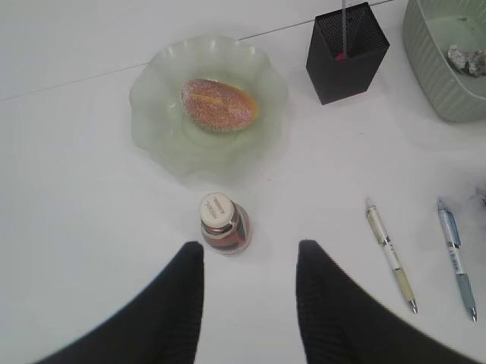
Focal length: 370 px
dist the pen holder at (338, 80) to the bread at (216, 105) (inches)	6.5
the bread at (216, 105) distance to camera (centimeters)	49.8
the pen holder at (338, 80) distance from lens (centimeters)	49.7
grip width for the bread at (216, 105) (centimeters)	6.6
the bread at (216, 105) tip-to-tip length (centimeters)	10.7
